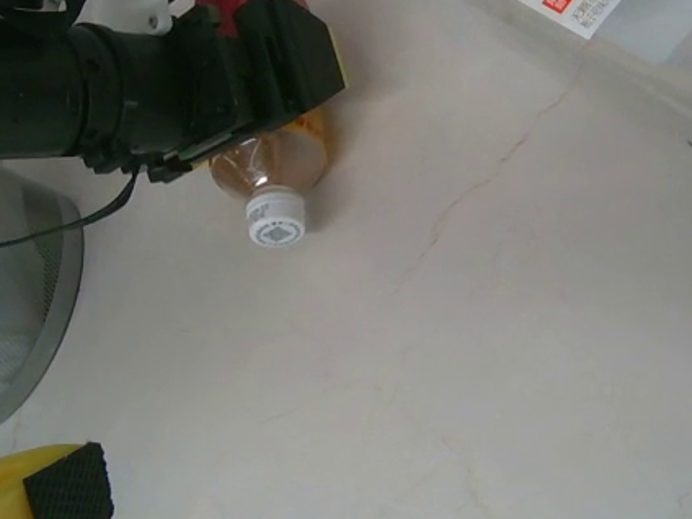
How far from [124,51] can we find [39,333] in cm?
29.6

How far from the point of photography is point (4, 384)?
0.498 metres

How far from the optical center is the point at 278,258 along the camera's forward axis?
38.8 cm

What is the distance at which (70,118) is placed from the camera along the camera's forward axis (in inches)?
10.52

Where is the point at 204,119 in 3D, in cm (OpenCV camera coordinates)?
(-6.4, -6.5, 30.3)

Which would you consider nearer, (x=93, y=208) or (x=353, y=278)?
(x=353, y=278)

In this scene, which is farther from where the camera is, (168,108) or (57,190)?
(57,190)

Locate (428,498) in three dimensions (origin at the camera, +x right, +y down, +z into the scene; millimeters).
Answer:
(36, 104, 278)

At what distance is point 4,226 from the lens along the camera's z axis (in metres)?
0.503

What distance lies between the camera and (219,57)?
290 millimetres

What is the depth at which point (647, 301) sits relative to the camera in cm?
24.4

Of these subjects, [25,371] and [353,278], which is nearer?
[353,278]

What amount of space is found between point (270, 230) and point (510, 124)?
13.3 centimetres

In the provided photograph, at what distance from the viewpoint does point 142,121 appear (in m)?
0.290

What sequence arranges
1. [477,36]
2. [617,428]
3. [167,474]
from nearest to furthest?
[617,428] < [477,36] < [167,474]

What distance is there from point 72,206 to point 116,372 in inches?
7.15

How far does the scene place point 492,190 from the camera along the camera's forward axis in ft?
1.007

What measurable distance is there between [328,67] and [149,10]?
8.8 centimetres

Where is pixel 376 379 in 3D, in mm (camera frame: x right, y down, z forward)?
(15, 59, 315)

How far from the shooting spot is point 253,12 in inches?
12.15

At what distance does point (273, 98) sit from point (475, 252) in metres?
0.119

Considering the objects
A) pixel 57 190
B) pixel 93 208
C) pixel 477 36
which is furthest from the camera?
pixel 57 190

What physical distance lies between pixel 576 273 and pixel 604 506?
3.68 inches
